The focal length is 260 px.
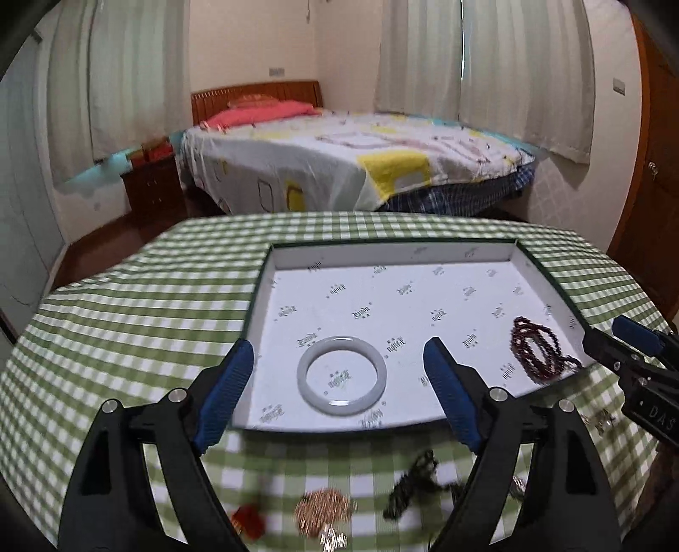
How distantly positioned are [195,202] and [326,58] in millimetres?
1970

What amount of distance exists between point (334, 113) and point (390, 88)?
0.663m

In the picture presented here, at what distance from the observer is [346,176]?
0.490 metres

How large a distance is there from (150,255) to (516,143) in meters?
1.783

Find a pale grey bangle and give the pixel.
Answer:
(304,376)

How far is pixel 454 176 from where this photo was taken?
2.195ft

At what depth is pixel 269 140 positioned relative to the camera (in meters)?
0.695

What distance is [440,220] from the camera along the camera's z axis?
0.459 meters

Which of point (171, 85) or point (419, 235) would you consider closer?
point (419, 235)

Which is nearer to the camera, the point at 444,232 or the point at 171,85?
the point at 444,232

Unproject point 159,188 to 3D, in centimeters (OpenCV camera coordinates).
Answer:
(-135.4, -64.3, 154.8)

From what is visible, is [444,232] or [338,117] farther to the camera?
[338,117]

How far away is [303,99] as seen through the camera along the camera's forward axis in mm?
2260

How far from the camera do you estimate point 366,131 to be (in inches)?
33.43

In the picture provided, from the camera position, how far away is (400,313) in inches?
9.82

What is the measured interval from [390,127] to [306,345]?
1.134 metres

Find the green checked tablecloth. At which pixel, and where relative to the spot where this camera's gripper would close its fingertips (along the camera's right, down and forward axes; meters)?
[127, 319], offset (-0.255, 0.019, 0.105)

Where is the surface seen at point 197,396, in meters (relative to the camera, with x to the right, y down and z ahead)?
(-0.047, 0.040, 0.071)

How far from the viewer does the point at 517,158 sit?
1060 millimetres

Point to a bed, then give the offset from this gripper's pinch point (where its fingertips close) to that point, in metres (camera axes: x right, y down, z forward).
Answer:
(340, 161), offset (0.001, -0.262, 0.365)

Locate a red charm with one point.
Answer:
[251, 520]

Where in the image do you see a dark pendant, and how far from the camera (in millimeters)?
(414, 480), 121 millimeters
